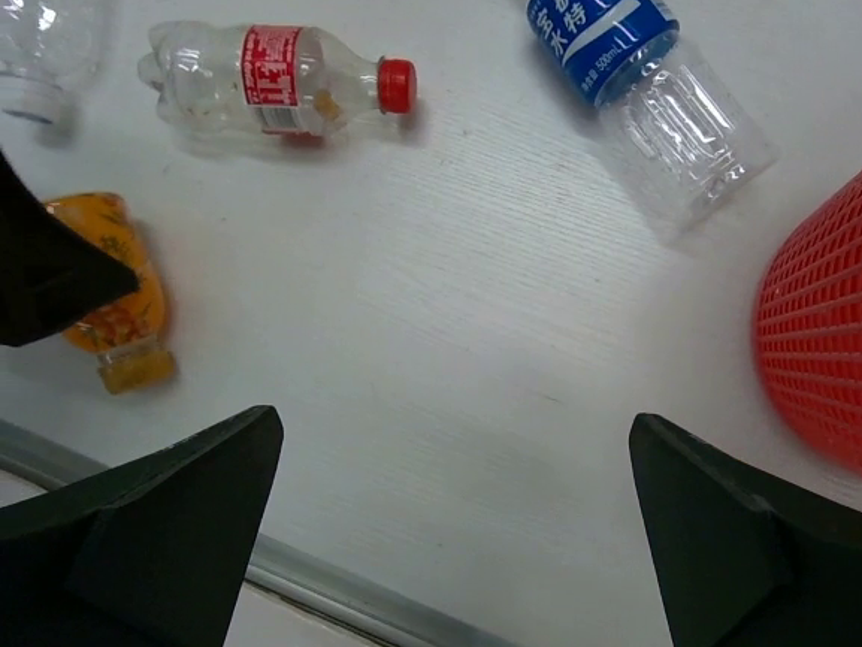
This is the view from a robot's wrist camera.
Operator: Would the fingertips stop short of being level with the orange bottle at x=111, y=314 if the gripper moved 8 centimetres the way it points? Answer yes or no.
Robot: yes
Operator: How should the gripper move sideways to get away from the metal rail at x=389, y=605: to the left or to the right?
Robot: right
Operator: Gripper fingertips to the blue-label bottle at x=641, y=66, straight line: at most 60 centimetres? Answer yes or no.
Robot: yes
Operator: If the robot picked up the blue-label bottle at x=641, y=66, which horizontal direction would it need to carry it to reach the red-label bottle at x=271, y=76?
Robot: left
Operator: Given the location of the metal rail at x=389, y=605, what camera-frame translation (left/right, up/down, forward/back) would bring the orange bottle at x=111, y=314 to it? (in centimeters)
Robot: right by 16 centimetres / down by 19 centimetres / forward by 4 centimetres
